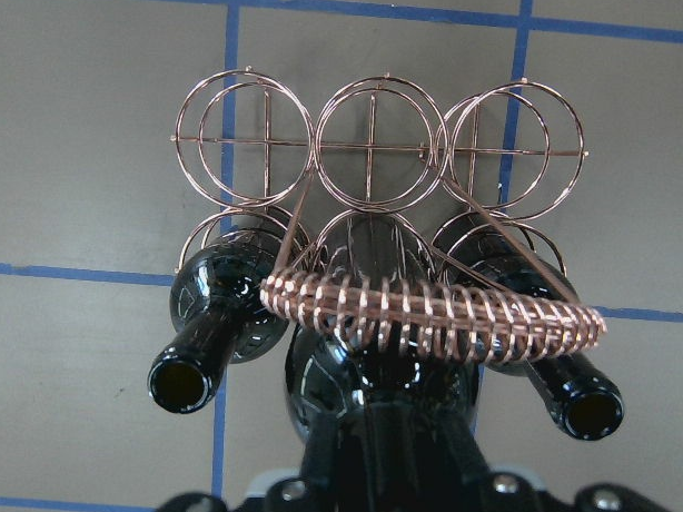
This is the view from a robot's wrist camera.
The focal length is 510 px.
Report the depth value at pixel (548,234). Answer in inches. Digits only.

17.7

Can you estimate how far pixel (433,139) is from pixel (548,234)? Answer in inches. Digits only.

5.3

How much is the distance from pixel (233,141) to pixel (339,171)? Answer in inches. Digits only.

3.7

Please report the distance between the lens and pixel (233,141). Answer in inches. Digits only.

17.1

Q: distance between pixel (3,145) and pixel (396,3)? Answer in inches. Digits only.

13.8

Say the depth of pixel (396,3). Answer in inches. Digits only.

16.2

